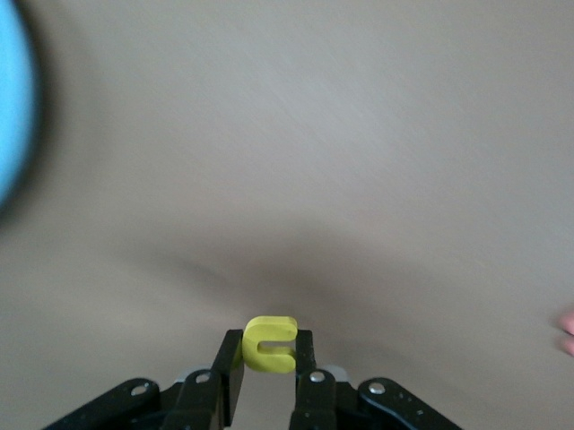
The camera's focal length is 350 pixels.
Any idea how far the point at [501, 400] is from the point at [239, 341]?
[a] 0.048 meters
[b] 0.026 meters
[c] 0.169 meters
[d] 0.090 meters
[c]

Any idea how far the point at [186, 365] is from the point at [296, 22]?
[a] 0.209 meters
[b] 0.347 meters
[a]

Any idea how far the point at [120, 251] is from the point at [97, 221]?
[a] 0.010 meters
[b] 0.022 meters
[b]

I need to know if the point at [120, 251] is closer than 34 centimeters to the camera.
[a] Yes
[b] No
[a]

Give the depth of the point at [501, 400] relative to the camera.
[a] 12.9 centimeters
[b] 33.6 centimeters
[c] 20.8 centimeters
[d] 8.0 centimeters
[c]

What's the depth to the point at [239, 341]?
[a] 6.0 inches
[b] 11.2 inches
[a]

